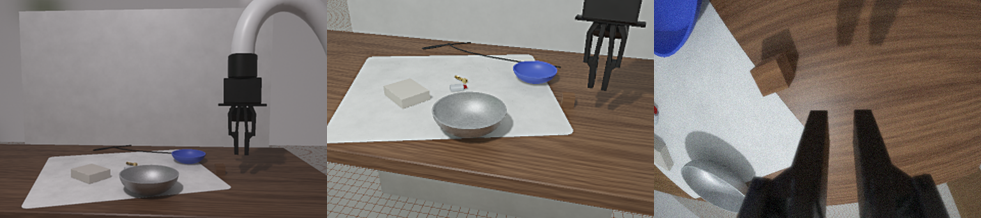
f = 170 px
does the block near (773, 74) fall within 30 mm of gripper tips
Reply YES or NO. NO.
Which way, and how far, should the hand shift sideways to be centered on the bowl near (714, 185), in mm? A rough figure will do. Left by 222 mm.
L/R offset to the box near (655, 150) from the tips, in mm? A rough figure will do. Left by 318 mm.
How far away along the pointing direction is the box near (655, 150) from the gripper fingertips, in mm? A rough figure will do. Roughly 36 mm.
How far forward along the approach axis does the bowl near (714, 185) sit relative to the gripper's fingertips, in mm? A rough figure will do. Roughly 52 mm.
